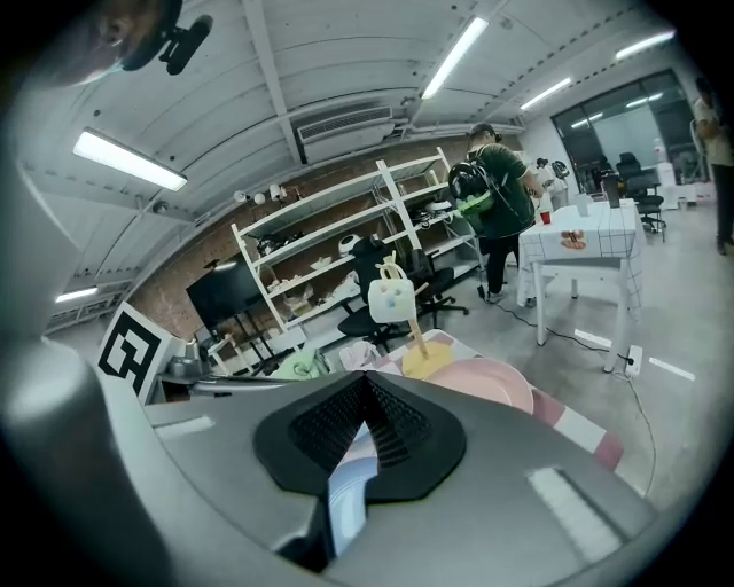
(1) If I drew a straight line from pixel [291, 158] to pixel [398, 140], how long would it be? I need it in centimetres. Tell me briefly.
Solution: Approximately 175 centimetres.
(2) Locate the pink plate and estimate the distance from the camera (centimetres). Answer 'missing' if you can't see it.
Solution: [483, 385], 32 centimetres
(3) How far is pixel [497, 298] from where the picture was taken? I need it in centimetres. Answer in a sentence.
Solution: It's about 161 centimetres away.
